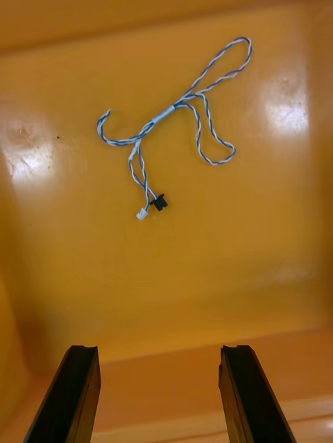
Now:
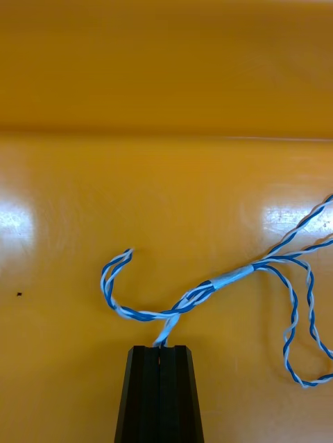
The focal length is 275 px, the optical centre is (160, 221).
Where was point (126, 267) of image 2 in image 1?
[108, 119]
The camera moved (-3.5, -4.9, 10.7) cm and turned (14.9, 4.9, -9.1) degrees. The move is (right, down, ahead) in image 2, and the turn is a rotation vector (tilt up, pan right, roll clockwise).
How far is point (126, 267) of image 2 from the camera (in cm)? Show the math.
Same point in image 1: (108, 119)
Lens distortion: small
Without the rotation = (108, 119) rotated by (-14.9, -4.9, 9.1) degrees = (98, 185)
Shift in y = 185 − 267 = -82 px
Pixels from centre = 185 − 221 = -36 px
Depth = (focal length × move down − pixels from centre × move ahead) ÷ shift = (275 × (-4.9) − (-36) × 10.7) ÷ (-82) = (-1347.5 − (-385.2)) ÷ (-82) = -962.3 ÷ (-82) = 11.7 cm
